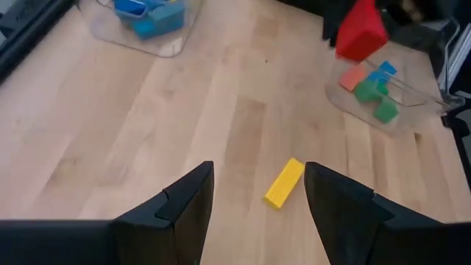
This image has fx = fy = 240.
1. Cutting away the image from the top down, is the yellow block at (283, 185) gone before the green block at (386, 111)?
No.
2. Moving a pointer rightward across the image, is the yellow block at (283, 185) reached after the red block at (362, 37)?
No.
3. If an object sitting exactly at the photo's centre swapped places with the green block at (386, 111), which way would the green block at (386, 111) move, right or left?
Left.
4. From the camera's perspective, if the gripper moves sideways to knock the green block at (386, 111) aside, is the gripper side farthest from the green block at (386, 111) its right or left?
Left.
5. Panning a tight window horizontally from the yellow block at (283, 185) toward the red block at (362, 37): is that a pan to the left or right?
Right.
